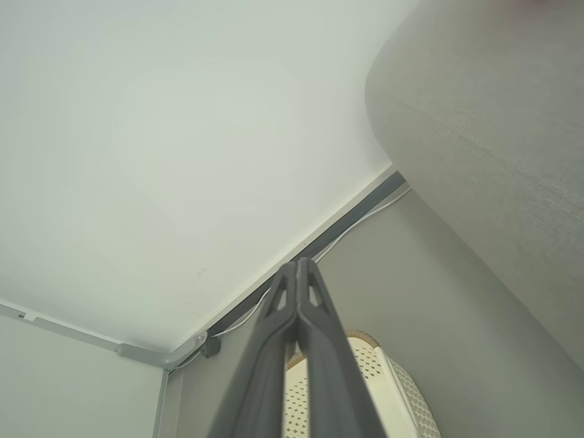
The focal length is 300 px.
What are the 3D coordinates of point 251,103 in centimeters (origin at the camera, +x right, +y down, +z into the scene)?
(-8.3, -23.1, 61.3)

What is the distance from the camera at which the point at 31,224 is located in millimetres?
667

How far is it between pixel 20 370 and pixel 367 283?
88.1 cm

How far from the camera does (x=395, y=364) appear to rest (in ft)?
1.34

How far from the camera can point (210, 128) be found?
2.050 ft

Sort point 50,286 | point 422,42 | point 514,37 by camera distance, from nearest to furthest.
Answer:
1. point 514,37
2. point 422,42
3. point 50,286

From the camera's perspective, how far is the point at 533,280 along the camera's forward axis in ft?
0.71

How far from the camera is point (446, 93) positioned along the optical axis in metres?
0.28

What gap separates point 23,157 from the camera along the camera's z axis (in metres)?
0.58

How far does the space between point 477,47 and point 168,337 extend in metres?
1.08

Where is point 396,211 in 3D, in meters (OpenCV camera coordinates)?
(0.258, -0.020, 0.747)

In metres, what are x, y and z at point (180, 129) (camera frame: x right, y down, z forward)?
(-0.228, -0.182, 0.614)

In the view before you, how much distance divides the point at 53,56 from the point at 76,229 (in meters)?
0.37

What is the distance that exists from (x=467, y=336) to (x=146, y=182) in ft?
2.29

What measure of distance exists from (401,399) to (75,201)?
2.413ft

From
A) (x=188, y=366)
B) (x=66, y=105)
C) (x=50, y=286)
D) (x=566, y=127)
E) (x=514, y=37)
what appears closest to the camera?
(x=566, y=127)

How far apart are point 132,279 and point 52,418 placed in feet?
1.25

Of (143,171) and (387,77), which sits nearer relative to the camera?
(387,77)

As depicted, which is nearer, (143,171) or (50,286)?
(143,171)

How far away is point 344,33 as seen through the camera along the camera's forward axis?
57.2cm

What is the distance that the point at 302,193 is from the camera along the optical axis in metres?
0.76

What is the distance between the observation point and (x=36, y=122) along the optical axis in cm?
55.5

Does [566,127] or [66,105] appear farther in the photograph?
[66,105]
